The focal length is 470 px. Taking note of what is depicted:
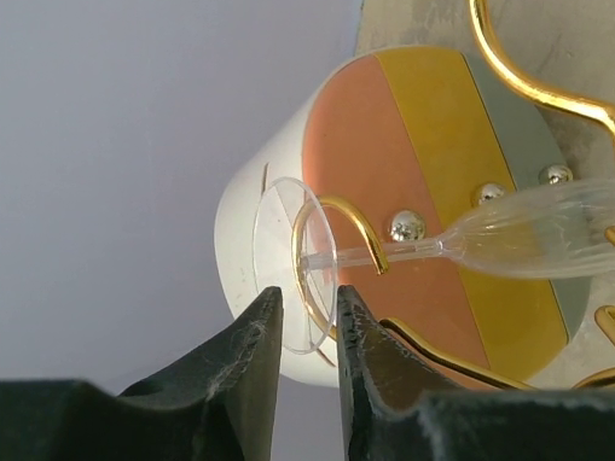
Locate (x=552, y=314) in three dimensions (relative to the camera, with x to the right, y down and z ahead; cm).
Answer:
(16.3, 5.6, 30.3)

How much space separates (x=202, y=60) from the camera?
1.589ft

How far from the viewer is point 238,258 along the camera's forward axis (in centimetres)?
34.1

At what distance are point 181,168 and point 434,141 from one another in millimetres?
336

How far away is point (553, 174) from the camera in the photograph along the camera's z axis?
324 mm

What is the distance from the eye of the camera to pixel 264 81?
53.3 cm

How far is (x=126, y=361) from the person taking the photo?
25.17 inches

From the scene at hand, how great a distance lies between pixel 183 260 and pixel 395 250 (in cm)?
41.3

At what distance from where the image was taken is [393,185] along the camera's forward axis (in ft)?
0.86

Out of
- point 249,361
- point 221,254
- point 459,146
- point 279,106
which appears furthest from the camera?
point 279,106

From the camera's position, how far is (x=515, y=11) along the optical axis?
1.242 ft

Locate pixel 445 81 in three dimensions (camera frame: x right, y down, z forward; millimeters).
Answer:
(93, -100, 307)

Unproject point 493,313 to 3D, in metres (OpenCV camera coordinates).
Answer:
(0.112, 0.050, 0.277)

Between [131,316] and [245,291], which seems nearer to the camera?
[245,291]

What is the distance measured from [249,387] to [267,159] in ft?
0.74

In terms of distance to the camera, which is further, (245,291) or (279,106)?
(279,106)

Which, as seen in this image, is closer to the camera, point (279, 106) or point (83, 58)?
point (83, 58)

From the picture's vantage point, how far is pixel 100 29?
422 mm

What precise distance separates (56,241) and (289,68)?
1.035 ft

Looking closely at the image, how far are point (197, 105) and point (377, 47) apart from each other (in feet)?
0.69

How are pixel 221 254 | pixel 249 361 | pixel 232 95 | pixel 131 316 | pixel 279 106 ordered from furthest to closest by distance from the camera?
pixel 131 316, pixel 279 106, pixel 232 95, pixel 221 254, pixel 249 361

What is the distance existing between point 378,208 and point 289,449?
432mm

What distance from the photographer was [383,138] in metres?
0.27
